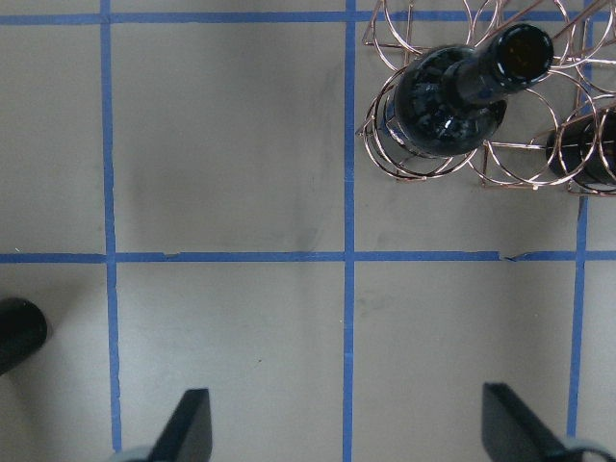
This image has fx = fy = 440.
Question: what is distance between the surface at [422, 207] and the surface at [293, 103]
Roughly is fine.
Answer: 17 cm

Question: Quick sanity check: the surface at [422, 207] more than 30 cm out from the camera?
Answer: Yes

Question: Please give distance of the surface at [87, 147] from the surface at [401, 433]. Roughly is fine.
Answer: 44 cm

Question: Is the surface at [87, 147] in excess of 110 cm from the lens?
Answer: No

